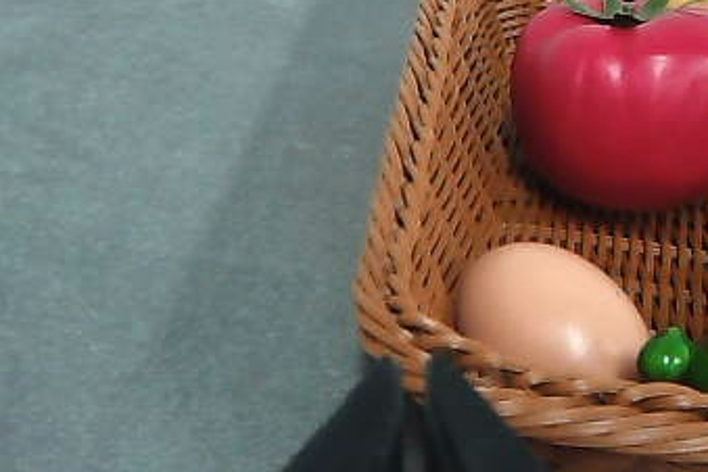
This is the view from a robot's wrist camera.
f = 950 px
Query: For this image, determine the depth of the red tomato. No need to be exact. Tell me briefly.
Result: Looking through the camera, the red tomato is about 30cm away.
Query: Tell me which way, left or right, the TCP should go for the red tomato. Tell me briefly.
Result: The red tomato lies to the gripper's right.
